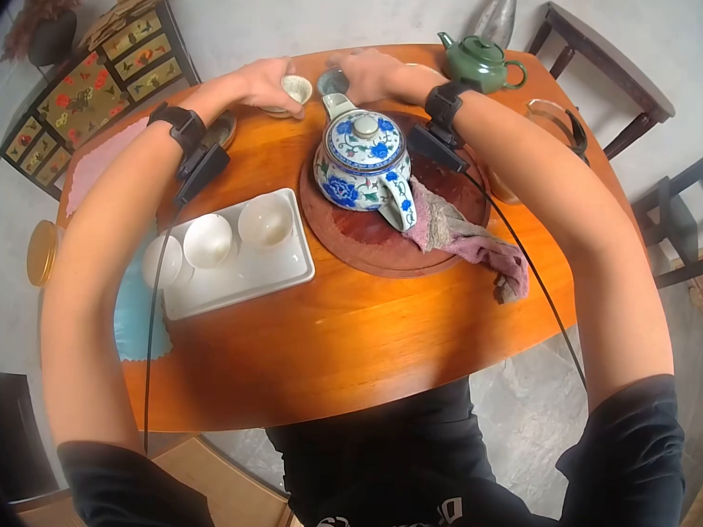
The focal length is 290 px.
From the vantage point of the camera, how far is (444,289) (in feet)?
1.109

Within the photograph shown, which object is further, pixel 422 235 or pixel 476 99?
pixel 422 235

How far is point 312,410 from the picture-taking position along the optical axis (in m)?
0.301

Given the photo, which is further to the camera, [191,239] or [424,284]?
[424,284]

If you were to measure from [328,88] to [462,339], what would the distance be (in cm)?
41.1

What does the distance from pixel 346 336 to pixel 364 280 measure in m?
0.071

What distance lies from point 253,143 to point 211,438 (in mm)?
1098

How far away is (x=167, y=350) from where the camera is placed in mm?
313

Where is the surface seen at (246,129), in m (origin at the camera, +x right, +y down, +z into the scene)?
(-0.173, -0.213, 0.406)

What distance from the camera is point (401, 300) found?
337mm

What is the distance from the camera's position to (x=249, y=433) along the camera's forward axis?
0.921m

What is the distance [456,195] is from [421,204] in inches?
2.52

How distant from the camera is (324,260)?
1.148ft

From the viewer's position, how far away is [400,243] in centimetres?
33.4

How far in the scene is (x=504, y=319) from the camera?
1.068ft

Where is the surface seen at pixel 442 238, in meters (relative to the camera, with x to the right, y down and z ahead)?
(0.104, -0.028, 0.317)

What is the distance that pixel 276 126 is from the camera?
407 millimetres

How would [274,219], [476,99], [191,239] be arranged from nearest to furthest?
[476,99] < [191,239] < [274,219]

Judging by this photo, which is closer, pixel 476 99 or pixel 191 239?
pixel 476 99

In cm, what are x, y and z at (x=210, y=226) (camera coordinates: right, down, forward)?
(-16.2, -4.1, 30.0)

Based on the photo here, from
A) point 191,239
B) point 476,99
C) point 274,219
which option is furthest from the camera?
point 274,219

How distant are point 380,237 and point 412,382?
175 millimetres

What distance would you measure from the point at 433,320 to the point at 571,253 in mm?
181
